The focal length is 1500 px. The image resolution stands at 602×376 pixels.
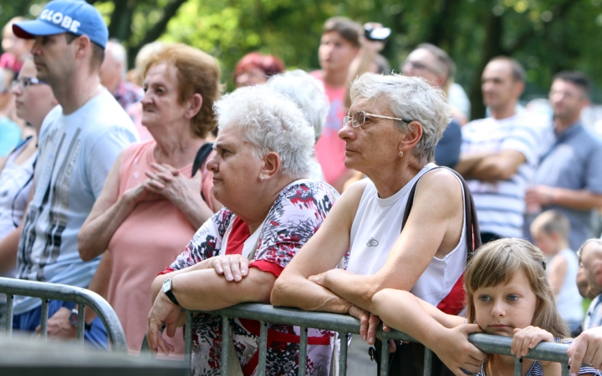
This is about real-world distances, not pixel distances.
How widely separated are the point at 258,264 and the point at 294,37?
1170 inches

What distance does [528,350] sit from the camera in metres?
4.55

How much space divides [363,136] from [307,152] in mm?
921

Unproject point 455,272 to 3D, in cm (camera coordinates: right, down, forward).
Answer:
(58, 32, 562)

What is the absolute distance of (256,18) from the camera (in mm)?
35594

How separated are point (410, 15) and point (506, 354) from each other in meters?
27.4

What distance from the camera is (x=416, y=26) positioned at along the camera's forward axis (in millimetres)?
31453

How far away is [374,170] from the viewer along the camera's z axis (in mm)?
5879

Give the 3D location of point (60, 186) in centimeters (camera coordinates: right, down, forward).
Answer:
(-138, -1, 862)

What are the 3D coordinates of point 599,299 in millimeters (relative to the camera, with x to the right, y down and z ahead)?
(1341, 501, 6730)

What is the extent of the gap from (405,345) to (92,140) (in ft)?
12.0

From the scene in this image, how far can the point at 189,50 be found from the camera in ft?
27.8

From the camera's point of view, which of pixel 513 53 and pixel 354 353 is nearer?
pixel 354 353

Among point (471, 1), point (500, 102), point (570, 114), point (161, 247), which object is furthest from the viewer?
point (471, 1)

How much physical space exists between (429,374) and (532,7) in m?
28.5

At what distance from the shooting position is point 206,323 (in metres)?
6.46

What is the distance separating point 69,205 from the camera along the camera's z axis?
8.65m

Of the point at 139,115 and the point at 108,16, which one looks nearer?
the point at 139,115

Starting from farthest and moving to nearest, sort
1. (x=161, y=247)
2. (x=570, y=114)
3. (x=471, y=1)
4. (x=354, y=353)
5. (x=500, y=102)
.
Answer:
1. (x=471, y=1)
2. (x=570, y=114)
3. (x=500, y=102)
4. (x=161, y=247)
5. (x=354, y=353)

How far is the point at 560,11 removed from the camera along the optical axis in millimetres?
32719

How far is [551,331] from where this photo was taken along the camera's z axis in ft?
16.7

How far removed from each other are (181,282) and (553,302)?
1.63 meters

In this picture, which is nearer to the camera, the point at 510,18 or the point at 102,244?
the point at 102,244
